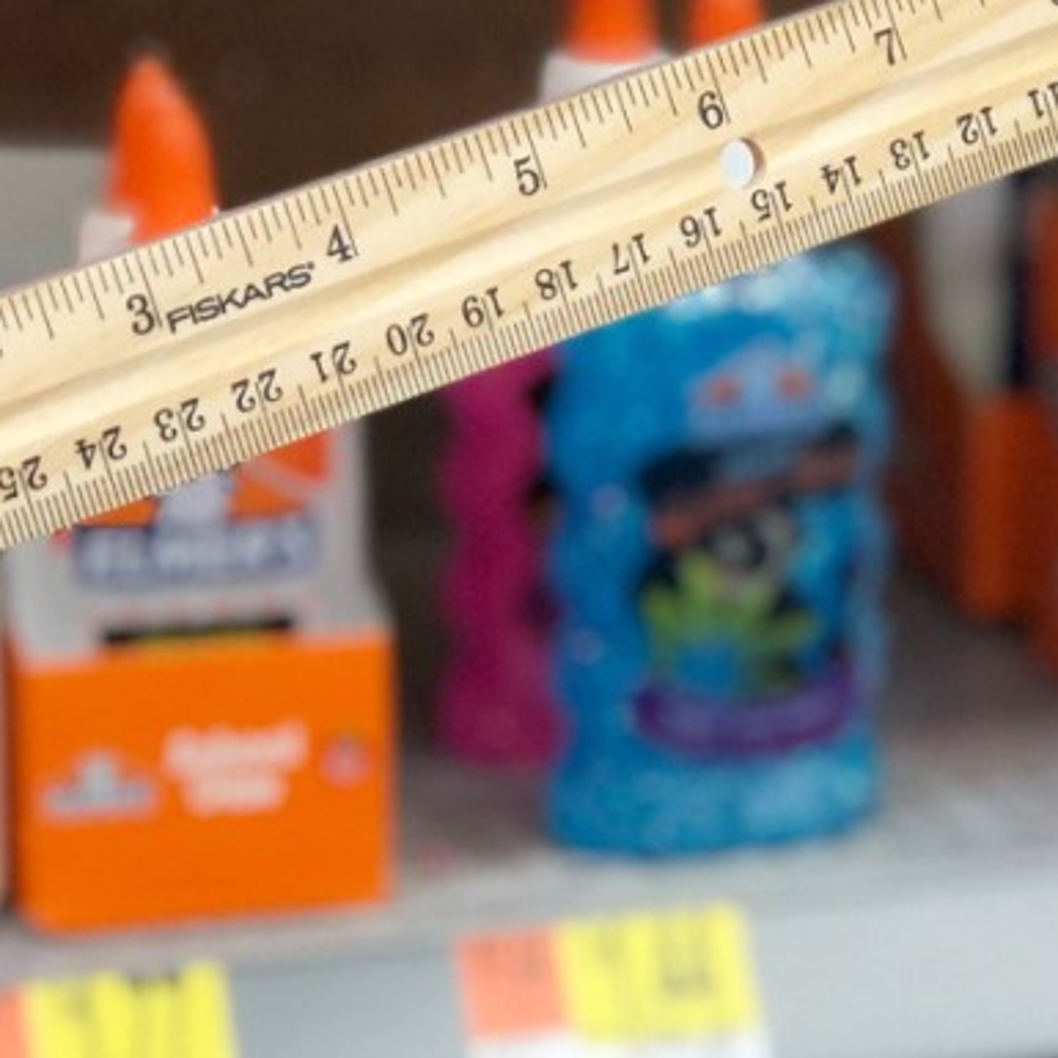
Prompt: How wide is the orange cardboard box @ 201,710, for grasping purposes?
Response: That'd be about 65 mm.

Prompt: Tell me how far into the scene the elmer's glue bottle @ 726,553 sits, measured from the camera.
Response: Roughly 790 mm from the viewpoint.

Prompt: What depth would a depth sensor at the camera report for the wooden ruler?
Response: Roughly 692 mm from the viewpoint.

